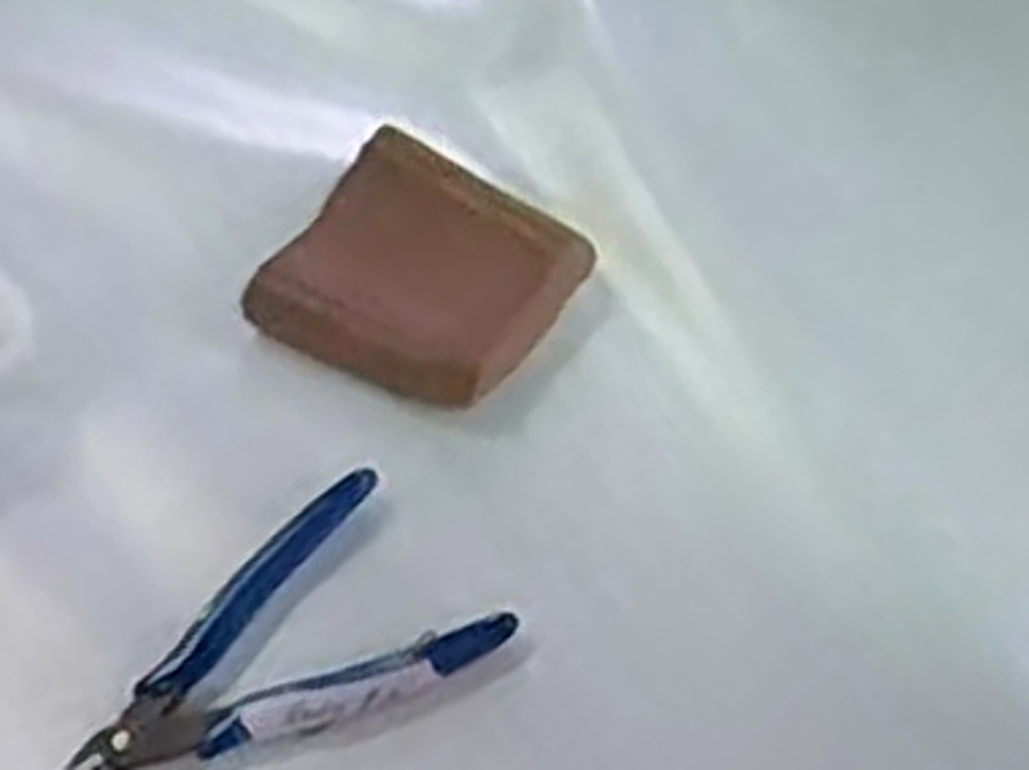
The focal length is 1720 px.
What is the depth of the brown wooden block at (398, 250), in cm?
56.7
